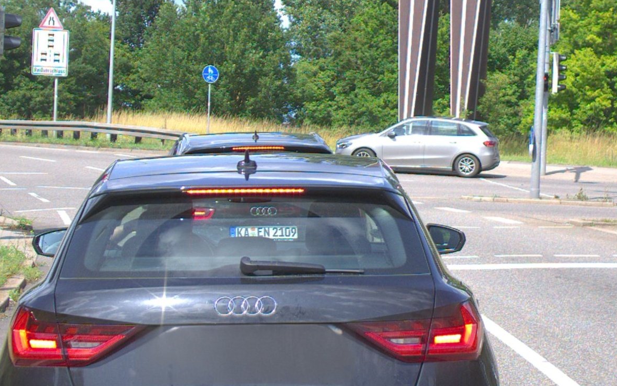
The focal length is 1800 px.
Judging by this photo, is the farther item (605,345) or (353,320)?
(605,345)

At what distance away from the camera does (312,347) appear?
5824mm

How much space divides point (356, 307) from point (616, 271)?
1306 centimetres

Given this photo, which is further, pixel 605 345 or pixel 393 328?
pixel 605 345

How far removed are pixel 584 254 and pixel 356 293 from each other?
49.0 ft

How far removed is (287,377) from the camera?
5.82 metres

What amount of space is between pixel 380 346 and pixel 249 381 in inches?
17.0

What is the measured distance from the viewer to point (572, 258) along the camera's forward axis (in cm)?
1972

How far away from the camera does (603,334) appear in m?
13.0

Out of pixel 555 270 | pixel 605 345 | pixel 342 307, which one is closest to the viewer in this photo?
pixel 342 307

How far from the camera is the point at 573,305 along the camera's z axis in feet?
49.4

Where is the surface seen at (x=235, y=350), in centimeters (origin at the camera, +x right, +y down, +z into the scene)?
(-24, 50, 583)

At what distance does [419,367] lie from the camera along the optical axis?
5728 mm

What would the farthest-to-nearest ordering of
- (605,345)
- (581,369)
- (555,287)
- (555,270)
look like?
1. (555,270)
2. (555,287)
3. (605,345)
4. (581,369)

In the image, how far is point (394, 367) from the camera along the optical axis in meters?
5.83

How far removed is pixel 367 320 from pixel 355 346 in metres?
0.12

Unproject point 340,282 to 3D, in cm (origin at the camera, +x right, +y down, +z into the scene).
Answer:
(10, 29, 579)

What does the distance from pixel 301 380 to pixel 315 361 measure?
0.27 feet

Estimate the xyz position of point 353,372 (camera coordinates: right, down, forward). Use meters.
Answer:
(0.14, 0.57, 5.72)

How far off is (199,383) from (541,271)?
41.7 feet

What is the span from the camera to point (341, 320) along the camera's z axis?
5.77 m

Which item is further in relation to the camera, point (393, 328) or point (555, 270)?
point (555, 270)

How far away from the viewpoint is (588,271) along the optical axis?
1829cm
